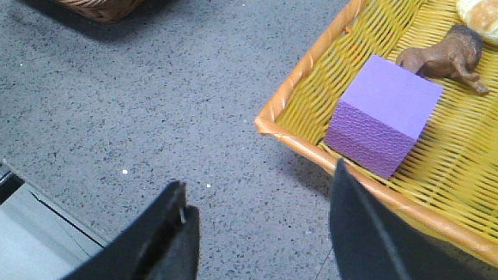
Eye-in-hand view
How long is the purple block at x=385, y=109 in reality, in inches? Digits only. 3.2
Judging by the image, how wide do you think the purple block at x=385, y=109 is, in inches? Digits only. 2.3
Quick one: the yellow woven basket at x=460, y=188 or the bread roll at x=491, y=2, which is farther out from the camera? bread roll
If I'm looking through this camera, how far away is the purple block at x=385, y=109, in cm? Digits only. 30.6
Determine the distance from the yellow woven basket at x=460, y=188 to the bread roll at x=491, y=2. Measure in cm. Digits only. 19.2
